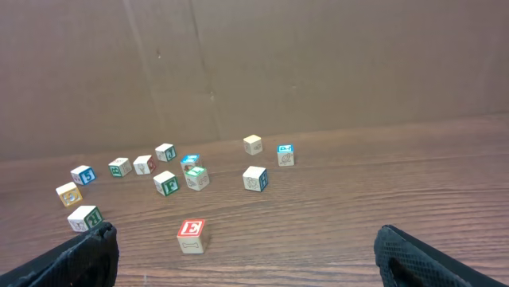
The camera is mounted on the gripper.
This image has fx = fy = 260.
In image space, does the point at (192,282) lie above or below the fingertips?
Below

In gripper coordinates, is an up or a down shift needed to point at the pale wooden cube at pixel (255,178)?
Down

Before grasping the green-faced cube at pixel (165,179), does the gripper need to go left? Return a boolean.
True

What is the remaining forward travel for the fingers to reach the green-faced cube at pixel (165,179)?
31.5cm

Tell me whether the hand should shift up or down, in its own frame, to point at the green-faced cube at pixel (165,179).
Down

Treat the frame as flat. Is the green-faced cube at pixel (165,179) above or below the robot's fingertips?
Above

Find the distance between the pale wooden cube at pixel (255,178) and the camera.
42.4cm

